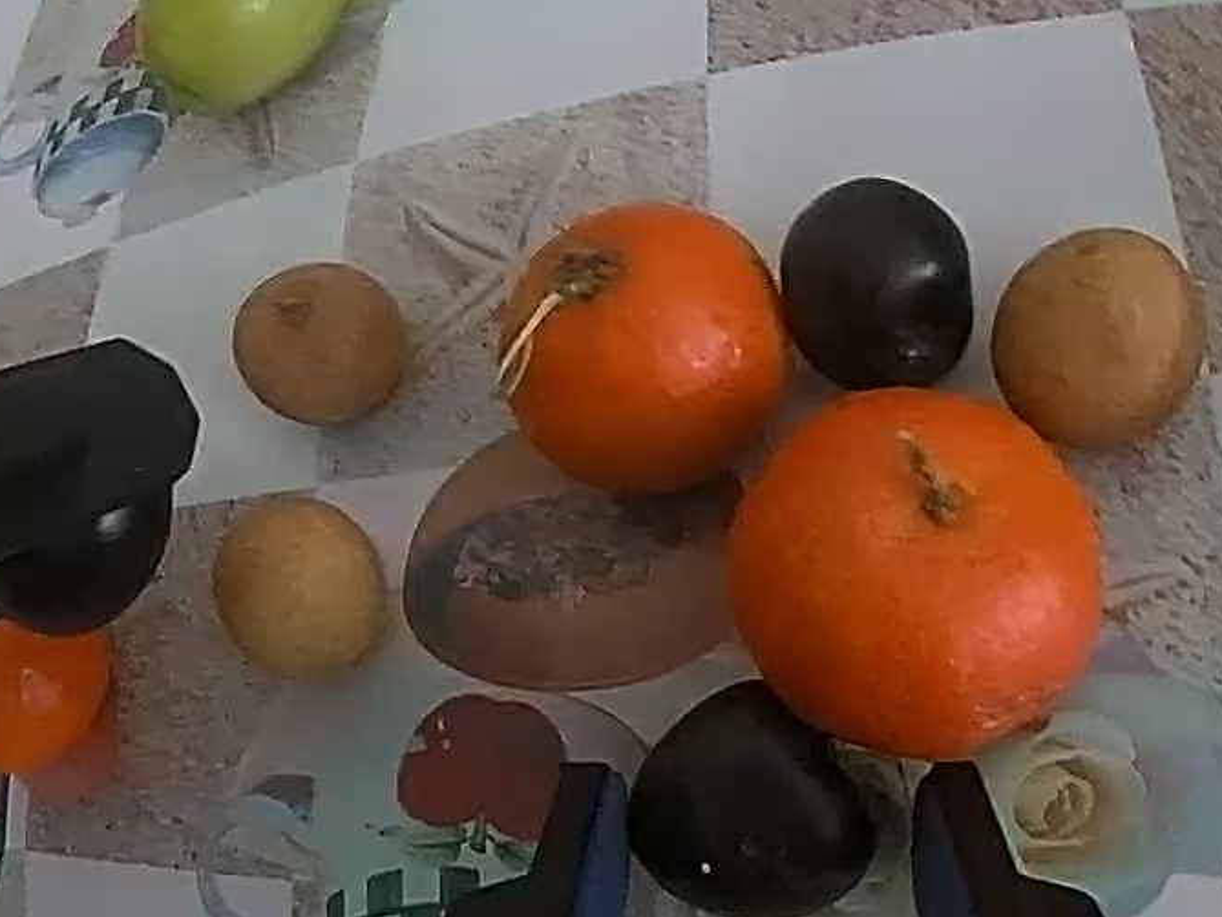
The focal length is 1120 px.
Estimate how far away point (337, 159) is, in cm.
18.7
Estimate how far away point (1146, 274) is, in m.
0.118
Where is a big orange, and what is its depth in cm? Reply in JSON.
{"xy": [910, 543], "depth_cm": 10.6}
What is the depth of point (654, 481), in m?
0.135
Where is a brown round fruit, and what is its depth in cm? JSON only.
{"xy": [1104, 329], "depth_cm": 11.7}
